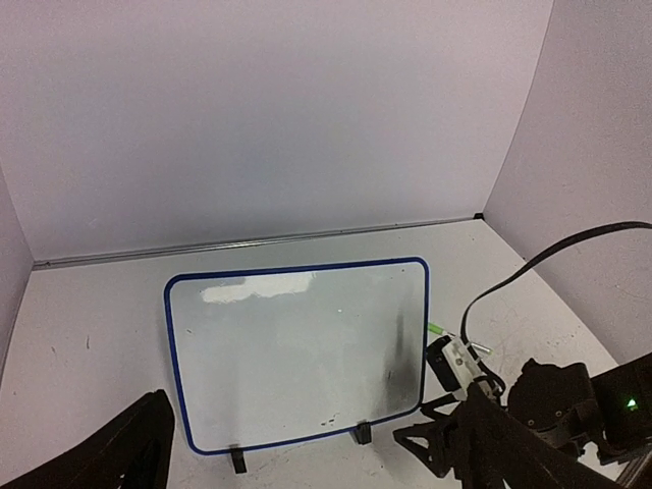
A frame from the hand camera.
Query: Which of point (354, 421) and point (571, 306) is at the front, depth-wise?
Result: Point (354, 421)
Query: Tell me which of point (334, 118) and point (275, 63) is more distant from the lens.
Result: Point (334, 118)
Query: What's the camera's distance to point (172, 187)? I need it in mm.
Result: 597 mm
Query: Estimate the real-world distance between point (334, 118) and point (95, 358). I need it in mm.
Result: 577 mm
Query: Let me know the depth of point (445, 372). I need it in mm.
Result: 305 mm
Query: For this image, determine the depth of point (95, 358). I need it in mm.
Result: 427 mm
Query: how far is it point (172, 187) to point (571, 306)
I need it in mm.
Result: 893 mm
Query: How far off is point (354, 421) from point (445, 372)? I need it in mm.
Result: 148 mm
